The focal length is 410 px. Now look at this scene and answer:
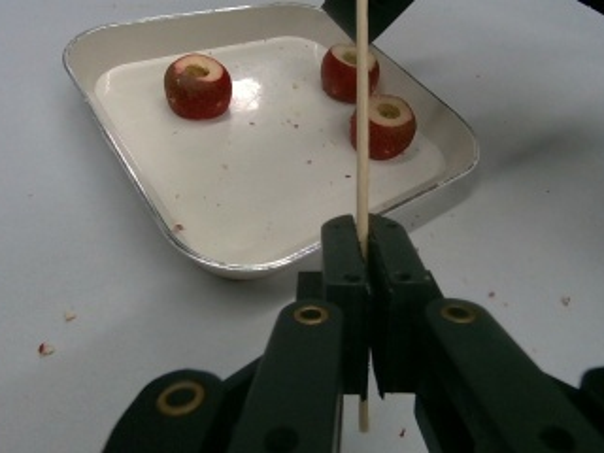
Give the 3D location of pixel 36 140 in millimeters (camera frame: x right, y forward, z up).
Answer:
(-107, 168, 35)

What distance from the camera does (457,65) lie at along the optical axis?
10.75 inches

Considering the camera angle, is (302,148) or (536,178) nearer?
(302,148)

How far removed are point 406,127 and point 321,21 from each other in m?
0.105

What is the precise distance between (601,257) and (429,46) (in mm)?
178

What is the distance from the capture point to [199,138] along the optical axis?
0.180 m

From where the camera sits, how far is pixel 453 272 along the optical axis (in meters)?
0.163

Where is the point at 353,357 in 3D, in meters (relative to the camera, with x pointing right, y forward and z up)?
(0.010, 0.076, -0.024)

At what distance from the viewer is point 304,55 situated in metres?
0.238

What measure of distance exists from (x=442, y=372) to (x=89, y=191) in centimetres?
14.4

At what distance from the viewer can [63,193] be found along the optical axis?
0.155 metres

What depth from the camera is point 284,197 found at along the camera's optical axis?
16.9 cm

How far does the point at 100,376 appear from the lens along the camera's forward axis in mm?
119

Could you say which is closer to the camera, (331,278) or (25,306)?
(331,278)

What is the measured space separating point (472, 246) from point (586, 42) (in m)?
0.290

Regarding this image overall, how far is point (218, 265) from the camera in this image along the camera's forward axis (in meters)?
0.126

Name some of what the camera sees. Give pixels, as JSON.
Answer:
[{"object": "thin skewer", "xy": [363, 142]}]

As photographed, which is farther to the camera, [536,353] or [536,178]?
[536,178]
